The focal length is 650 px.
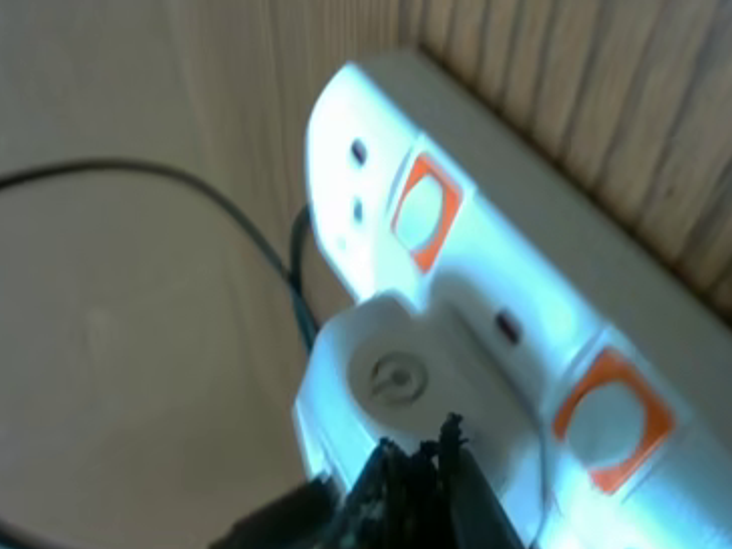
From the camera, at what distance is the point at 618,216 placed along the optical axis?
0.114 meters

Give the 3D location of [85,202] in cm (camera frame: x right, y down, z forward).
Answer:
(-19.1, -5.1, 47.0)

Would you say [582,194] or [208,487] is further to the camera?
[208,487]

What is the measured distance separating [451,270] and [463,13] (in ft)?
0.179

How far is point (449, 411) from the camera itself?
107mm

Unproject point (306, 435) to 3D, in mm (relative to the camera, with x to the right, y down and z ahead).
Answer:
(-10, 30, 124)

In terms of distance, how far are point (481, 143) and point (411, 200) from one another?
18 millimetres

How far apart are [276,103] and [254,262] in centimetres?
18.1

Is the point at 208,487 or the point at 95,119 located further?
the point at 208,487

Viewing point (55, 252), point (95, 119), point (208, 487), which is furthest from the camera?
point (208, 487)

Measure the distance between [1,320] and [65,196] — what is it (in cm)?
12.3

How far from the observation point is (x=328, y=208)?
0.574 ft

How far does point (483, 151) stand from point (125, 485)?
2.509ft

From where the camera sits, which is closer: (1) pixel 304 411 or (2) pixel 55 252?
(1) pixel 304 411

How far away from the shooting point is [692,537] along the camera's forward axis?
0.091 meters

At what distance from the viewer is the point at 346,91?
14.6cm

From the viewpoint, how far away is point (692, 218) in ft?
0.324

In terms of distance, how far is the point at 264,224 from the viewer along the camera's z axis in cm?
37.1

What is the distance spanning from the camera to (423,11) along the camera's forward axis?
0.146 metres

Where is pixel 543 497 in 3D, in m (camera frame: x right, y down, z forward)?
(0.033, 0.041, 0.120)

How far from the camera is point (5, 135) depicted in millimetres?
408

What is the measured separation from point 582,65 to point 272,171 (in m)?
0.224

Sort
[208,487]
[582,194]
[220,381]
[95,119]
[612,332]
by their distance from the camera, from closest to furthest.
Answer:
1. [612,332]
2. [582,194]
3. [95,119]
4. [220,381]
5. [208,487]
